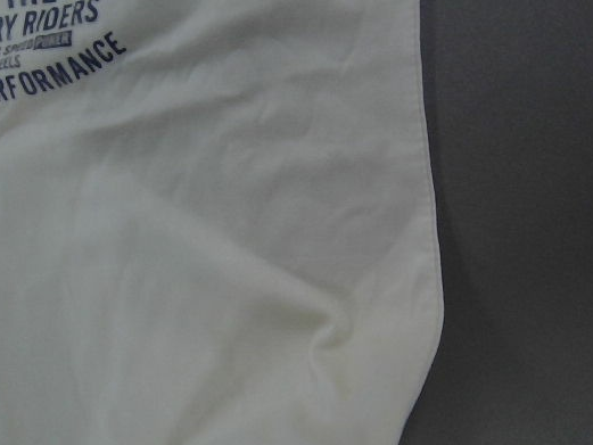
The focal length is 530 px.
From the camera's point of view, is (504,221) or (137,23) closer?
(504,221)

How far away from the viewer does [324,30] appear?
22.0cm

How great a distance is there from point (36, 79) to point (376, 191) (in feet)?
0.532

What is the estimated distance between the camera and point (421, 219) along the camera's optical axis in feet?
0.702

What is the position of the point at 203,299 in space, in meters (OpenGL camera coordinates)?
(-0.041, -0.034, -0.233)

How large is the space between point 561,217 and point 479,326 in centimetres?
5.4

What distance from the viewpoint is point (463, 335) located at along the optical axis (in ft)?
0.705

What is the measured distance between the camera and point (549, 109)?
0.206m

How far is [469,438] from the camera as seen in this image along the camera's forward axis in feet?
0.707

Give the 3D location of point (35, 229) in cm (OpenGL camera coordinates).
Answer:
(-11.9, -0.3, -24.6)

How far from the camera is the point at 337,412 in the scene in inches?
8.05

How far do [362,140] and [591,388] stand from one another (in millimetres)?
137

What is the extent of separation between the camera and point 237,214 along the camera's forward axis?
23.1 centimetres

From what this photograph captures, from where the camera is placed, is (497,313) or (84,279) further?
(84,279)

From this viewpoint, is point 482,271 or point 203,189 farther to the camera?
point 203,189

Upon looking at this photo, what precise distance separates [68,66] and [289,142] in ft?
0.352

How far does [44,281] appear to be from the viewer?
0.242 meters

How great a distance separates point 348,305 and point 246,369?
5.3cm

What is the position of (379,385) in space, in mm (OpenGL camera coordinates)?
(33, -64, -205)

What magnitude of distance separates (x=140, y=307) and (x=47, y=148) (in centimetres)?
8.5

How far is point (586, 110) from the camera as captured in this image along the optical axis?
20.3cm
